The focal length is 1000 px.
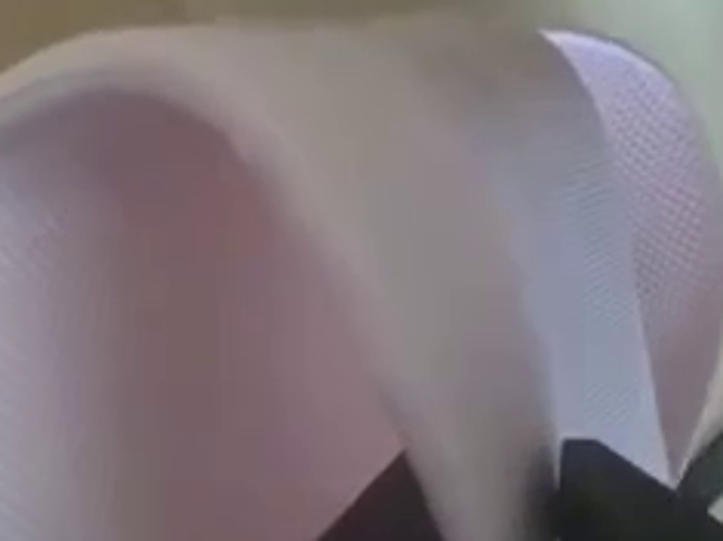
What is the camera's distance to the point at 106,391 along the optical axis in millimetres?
131

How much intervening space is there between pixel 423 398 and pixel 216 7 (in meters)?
0.096

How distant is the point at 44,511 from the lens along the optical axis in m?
0.126

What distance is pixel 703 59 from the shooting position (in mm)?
256

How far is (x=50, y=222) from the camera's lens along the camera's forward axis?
12.4 cm

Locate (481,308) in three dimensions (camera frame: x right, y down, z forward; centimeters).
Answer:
(1.3, 0.4, 10.6)

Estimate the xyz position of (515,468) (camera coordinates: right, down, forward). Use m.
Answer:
(0.016, 0.020, 0.101)

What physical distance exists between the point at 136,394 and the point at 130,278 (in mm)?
16

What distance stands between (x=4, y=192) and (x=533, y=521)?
0.072 meters

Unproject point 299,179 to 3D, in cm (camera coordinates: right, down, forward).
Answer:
(-0.6, -0.9, 9.8)

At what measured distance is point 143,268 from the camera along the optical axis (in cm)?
13.0

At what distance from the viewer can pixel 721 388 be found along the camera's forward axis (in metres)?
0.241

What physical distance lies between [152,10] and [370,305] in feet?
0.279

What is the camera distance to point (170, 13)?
16.2 cm

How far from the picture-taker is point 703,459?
0.231 meters

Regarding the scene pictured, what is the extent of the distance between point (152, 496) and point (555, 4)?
14.4 cm

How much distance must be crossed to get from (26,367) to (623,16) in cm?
17.0

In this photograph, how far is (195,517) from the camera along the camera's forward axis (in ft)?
0.453
